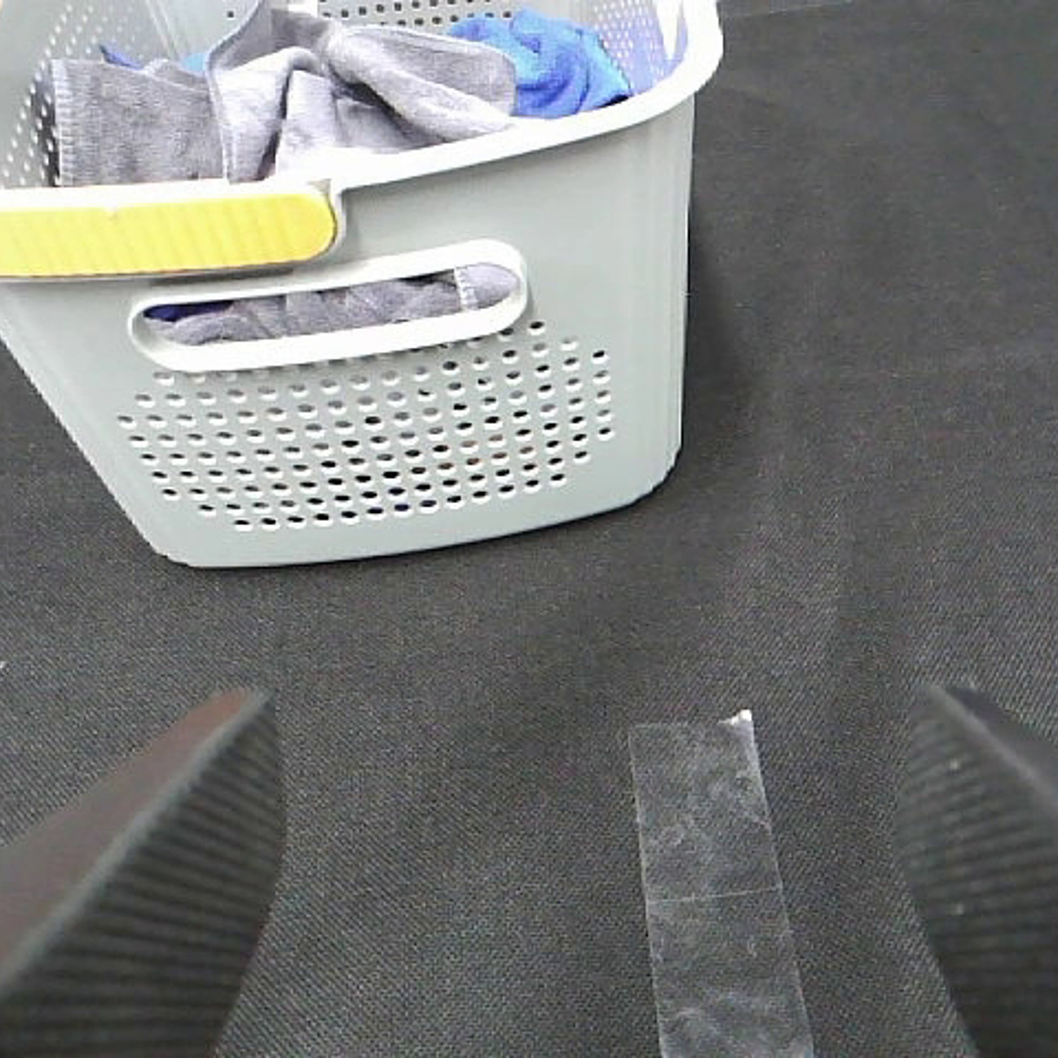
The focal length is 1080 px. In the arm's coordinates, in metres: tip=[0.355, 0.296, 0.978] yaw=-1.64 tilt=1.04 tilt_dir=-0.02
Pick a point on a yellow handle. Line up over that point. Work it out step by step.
Yellow handle: at (109, 221)
Going straight down, the gripper lands: below the image
Error right in the image ≈ -0.135 m
Error up in the image ≈ 0.191 m
Image right, in the arm's axes = (cos(yaw), sin(yaw)) = (cos(-1.64), sin(-1.64)) = (-0.069, -0.998)
Image up, in the arm's axes = (-sin(yaw), cos(yaw)) = (0.998, -0.069)
Move = error right × image right + error up × image up = -0.135 × (-0.069, -0.998) + 0.191 × (0.998, -0.069) = (0.200, 0.122) m
Target = tip + move = (0.355, 0.296) + (0.200, 0.122) = (0.555, 0.418) m
Distance to move = √(0.200² + 0.122²) = 0.234 m
Already lined up (within 0.02 m)? 0.234 ≥ 0.02, so no
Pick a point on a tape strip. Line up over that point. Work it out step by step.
Tape strip: at (715, 880)
Going straight down, the gripper lands: below the image
Error right in the image ≈ 0.025 m
Error up in the image ≈ 0.068 m
Image right, in the arm's axes = (cos(yaw), sin(yaw)) = (cos(-1.64), sin(-1.64)) = (-0.069, -0.998)
Image up, in the arm's axes = (-sin(yaw), cos(yaw)) = (0.998, -0.069)
Move = error right × image right + error up × image up = 0.025 × (-0.069, -0.998) + 0.068 × (0.998, -0.069) = (0.066, -0.030) m
Target = tip + move = (0.355, 0.296) + (0.066, -0.030) = (0.421, 0.266) m
Distance to move = √(0.066² + (-0.030)²) = 0.072 m
Already lined up (within 0.02 m)? 0.072 ≥ 0.02, so no
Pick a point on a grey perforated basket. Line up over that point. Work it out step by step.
Grey perforated basket: at (393, 422)
Going straight down, the gripper lands: below the image
Error right in the image ≈ -0.078 m
Error up in the image ≈ 0.202 m
Image right, in the arm's axes = (cos(yaw), sin(yaw)) = (cos(-1.64), sin(-1.64)) = (-0.069, -0.998)
Image up, in the arm's axes = (-sin(yaw), cos(yaw)) = (0.998, -0.069)
Move = error right × image right + error up × image up = -0.078 × (-0.069, -0.998) + 0.202 × (0.998, -0.069) = (0.207, 0.064) m
Target = tip + move = (0.355, 0.296) + (0.207, 0.064) = (0.562, 0.360) m
Distance to move = √(0.207² + 0.064²) = 0.217 m
Already lined up (within 0.02 m)? 0.217 ≥ 0.02, so no
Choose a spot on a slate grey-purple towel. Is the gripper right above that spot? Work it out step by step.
Slate grey-purple towel: at (309, 100)
Going straight down, the gripper lands: below the image
Error right in the image ≈ -0.128 m
Error up in the image ≈ 0.370 m
Image right, in the arm's axes = (cos(yaw), sin(yaw)) = (cos(-1.64), sin(-1.64)) = (-0.069, -0.998)
Image up, in the arm's axes = (-sin(yaw), cos(yaw)) = (0.998, -0.069)
Move = error right × image right + error up × image up = -0.128 × (-0.069, -0.998) + 0.370 × (0.998, -0.069) = (0.378, 0.102) m
Target = tip + move = (0.355, 0.296) + (0.378, 0.102) = (0.733, 0.398) m
Distance to move = √(0.378² + 0.102²) = 0.392 m
Lined up (within 0.02 m)? 0.392 ≥ 0.02, so no
